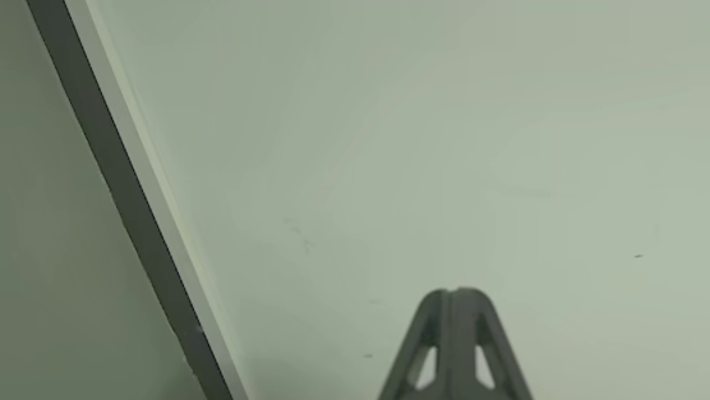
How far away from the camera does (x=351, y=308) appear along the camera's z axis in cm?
72.9

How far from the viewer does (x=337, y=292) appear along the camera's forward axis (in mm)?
723

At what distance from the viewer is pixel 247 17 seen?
2.005 feet

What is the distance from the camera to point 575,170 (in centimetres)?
60.6

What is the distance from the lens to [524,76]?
58.4cm

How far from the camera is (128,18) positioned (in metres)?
0.632

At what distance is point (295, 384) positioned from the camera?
2.610 ft

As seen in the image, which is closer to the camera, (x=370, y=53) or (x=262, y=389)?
(x=370, y=53)

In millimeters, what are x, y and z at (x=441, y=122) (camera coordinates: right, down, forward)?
(86, -76, 616)

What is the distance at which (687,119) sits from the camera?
54.8 centimetres

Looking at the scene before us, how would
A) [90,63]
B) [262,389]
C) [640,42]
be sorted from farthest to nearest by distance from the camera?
[262,389]
[90,63]
[640,42]

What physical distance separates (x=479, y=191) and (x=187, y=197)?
1.028 ft

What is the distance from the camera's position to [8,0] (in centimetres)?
66.6

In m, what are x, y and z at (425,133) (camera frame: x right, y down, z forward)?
(0.072, -0.066, 0.625)

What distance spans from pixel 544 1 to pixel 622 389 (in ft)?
1.403

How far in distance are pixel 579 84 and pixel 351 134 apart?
22.5 centimetres

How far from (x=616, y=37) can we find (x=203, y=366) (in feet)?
2.009

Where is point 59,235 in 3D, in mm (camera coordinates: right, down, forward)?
(-308, 40, 698)

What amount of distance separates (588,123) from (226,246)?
0.409 metres

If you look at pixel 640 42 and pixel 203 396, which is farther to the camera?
pixel 203 396

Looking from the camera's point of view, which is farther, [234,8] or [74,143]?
[74,143]

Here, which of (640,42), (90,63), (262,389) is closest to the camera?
(640,42)

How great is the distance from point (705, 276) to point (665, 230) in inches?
2.68
